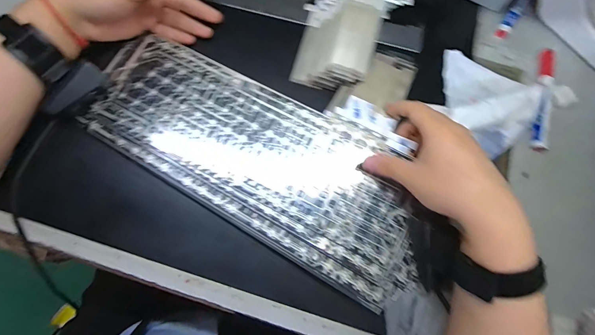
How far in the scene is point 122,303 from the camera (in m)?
0.510

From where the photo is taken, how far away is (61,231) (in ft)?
1.056

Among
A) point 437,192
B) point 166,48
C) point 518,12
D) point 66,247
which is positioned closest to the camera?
point 437,192

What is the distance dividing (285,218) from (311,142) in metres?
0.088

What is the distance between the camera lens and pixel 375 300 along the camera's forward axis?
320 millimetres

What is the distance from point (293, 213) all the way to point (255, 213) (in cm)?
3.9

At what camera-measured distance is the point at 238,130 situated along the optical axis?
1.136ft

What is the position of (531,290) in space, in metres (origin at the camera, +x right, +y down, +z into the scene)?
(0.180, 0.094, 0.251)

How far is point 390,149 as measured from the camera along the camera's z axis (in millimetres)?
348

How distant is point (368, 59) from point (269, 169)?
6.87 inches

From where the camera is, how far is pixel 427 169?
282mm

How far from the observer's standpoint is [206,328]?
0.441 meters

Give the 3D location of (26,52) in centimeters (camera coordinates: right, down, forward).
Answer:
(-26.4, -11.2, 29.4)

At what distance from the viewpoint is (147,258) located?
328 millimetres

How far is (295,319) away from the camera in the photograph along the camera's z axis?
1.056ft

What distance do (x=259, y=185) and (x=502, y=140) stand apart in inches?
11.45

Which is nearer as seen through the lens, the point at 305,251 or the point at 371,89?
the point at 305,251

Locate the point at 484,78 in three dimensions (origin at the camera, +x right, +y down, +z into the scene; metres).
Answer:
(0.238, -0.113, 0.409)

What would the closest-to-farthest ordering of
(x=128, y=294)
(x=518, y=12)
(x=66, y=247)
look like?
(x=66, y=247), (x=518, y=12), (x=128, y=294)

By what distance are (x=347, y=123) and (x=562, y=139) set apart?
0.875ft

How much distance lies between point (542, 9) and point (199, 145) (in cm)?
48.0

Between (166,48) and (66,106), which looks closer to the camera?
(66,106)

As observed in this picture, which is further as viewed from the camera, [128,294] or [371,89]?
[128,294]
